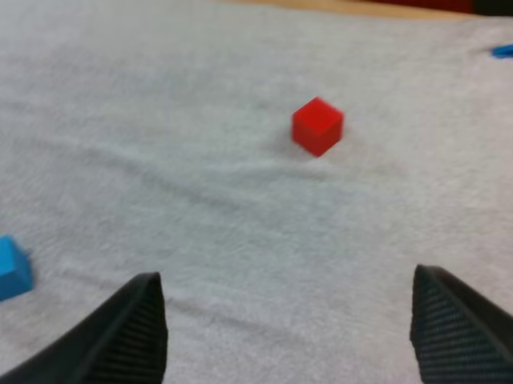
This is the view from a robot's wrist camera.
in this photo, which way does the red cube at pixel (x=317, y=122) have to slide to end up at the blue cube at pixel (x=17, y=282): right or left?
Left

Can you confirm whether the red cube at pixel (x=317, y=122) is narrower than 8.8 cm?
Yes

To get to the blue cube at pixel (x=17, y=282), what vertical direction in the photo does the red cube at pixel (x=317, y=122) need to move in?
Down

